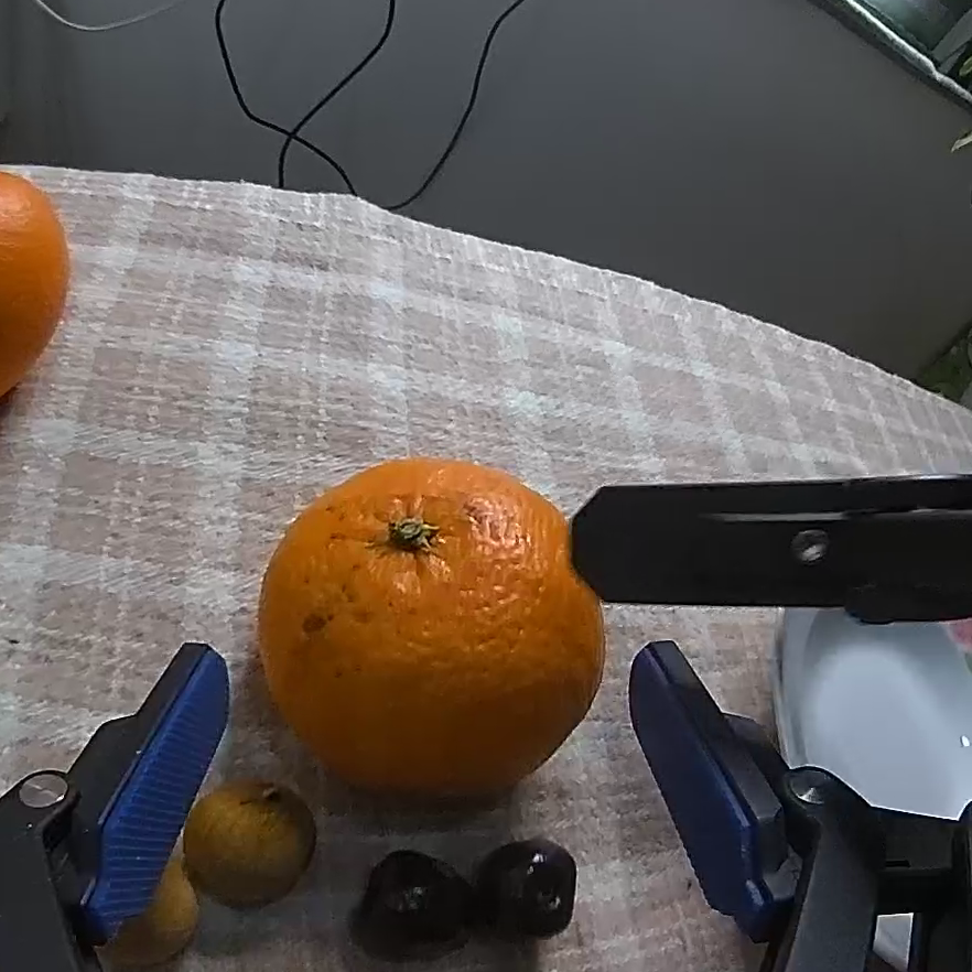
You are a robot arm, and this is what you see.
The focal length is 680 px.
What's the big orange's width?
The big orange: about 6.7 cm.
The big orange at [430, 623] from the counter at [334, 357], distance?
Just about 12.7 cm.
Give me the range from the camera to the big orange.
Roughly 11.4 cm.
